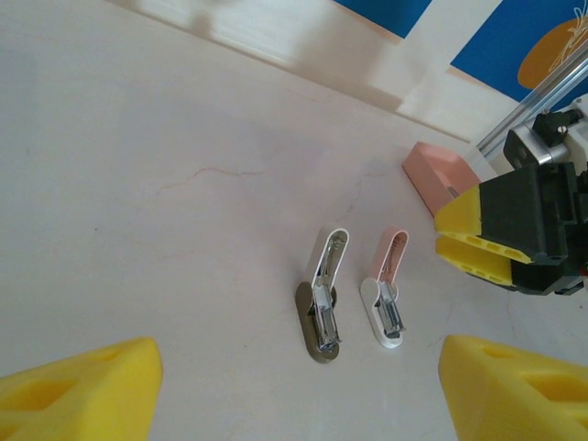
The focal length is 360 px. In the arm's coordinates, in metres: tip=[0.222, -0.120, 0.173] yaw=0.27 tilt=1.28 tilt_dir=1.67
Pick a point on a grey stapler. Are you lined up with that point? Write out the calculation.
Grey stapler: pixel (323, 308)
Spot straight below the gripper: below the image
Offset right in the image ≈ 0.102 m
Offset up in the image ≈ 0.121 m
Image right, in the arm's axes = (cos(yaw), sin(yaw)) = (cos(0.27), sin(0.27)) = (0.964, 0.267)
Image up, in the arm's axes = (-sin(yaw), cos(yaw)) = (-0.267, 0.964)
Move = offset right × image right + offset up × image up = 0.102 × (0.964, 0.267) + 0.121 × (-0.267, 0.964) = (0.066, 0.144) m
Goal = tip + move = (0.222, -0.120) + (0.066, 0.144) = (0.288, 0.024) m
Length of the move = √(0.066² + 0.144²) = 0.158 m
Lined up (within 0.02 m)? 0.158 ≥ 0.02, so no
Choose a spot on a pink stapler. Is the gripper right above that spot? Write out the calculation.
Pink stapler: pixel (386, 292)
Spot straight below the gripper: below the image
Offset right in the image ≈ 0.175 m
Offset up in the image ≈ 0.159 m
Image right, in the arm's axes = (cos(yaw), sin(yaw)) = (cos(0.27), sin(0.27)) = (0.964, 0.267)
Image up, in the arm's axes = (-sin(yaw), cos(yaw)) = (-0.267, 0.964)
Move = offset right × image right + offset up × image up = 0.175 × (0.964, 0.267) + 0.159 × (-0.267, 0.964) = (0.126, 0.200) m
Goal = tip + move = (0.222, -0.120) + (0.126, 0.200) = (0.348, 0.080) m
Length of the move = √(0.126² + 0.200²) = 0.236 m
Lined up (within 0.02 m)? 0.236 ≥ 0.02, so no
